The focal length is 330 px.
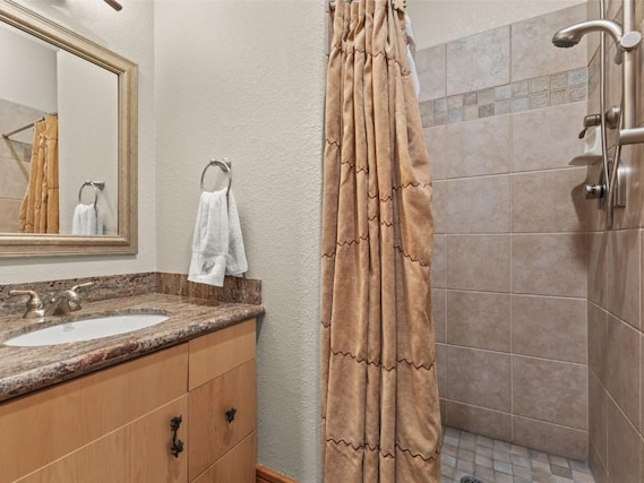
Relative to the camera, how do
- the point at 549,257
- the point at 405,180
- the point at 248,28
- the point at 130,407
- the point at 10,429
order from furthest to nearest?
1. the point at 549,257
2. the point at 248,28
3. the point at 405,180
4. the point at 130,407
5. the point at 10,429

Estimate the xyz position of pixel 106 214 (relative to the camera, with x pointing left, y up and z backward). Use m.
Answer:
(0.89, 0.11, -1.33)

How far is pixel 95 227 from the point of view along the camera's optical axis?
1.29 meters

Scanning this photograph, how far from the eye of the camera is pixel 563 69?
1.58m

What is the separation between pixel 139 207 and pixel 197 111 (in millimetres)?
503

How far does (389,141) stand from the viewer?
1095mm

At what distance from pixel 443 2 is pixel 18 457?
250 centimetres

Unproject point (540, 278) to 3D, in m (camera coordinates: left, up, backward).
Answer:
(-1.06, -0.18, -1.62)

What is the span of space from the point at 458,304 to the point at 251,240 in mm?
1199

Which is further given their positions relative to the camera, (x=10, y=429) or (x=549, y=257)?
(x=549, y=257)

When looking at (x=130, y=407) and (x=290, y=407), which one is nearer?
(x=130, y=407)

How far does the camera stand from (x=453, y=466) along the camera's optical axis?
4.92ft

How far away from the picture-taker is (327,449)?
3.71 ft

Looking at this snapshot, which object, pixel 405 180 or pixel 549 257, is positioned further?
pixel 549 257

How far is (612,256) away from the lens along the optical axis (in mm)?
1212

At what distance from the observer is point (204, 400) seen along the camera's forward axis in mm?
997

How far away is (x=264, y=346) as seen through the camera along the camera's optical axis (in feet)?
4.16

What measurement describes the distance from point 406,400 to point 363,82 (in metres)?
1.09

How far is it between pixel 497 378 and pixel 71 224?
2.06 metres

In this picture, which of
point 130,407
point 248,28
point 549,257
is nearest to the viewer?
point 130,407

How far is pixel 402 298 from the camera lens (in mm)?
1123

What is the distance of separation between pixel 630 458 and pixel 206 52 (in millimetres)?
2101

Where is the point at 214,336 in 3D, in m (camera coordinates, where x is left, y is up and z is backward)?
(0.35, -0.30, -1.04)
